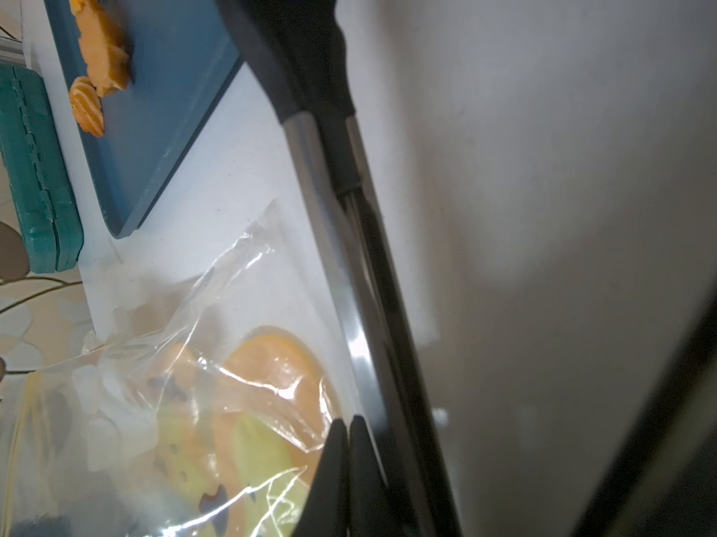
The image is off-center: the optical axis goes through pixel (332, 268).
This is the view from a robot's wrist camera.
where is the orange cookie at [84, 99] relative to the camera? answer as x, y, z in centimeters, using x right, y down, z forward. (-19.5, -11.6, 22.6)
